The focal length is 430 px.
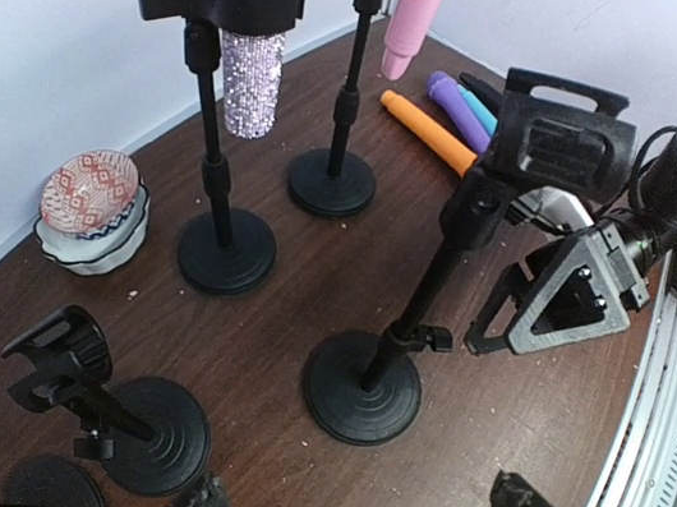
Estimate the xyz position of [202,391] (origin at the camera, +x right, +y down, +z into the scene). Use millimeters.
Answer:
(-131, 130, 382)

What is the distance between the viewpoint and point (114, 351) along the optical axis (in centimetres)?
38.9

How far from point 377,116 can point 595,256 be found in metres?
0.468

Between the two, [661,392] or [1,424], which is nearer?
[1,424]

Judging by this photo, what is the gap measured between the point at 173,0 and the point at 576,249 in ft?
0.890

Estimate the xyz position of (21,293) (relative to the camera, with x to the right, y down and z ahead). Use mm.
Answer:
(-368, 40, 406)

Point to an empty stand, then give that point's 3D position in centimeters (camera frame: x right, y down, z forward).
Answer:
(364,385), at (2.3, 12.0, 37.9)

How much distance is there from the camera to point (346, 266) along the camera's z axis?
478mm

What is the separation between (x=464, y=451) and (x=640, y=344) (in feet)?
1.006

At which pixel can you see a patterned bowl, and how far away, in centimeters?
[93,206], 45.5 centimeters

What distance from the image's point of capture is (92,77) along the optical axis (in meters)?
0.440

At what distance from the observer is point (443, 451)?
37.7cm

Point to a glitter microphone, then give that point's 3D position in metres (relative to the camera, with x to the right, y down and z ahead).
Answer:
[252,72], at (-0.053, -0.110, 0.243)

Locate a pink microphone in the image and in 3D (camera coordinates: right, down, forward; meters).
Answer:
(415, 14), at (0.060, -0.193, 0.308)

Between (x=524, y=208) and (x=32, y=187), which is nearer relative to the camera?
(x=524, y=208)

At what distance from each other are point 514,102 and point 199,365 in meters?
0.366

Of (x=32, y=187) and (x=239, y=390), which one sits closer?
(x=239, y=390)

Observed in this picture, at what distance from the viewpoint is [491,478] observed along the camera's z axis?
1.198 ft

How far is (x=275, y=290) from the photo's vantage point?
45.1cm

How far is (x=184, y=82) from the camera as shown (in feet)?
1.882

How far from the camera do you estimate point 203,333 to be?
1.357ft
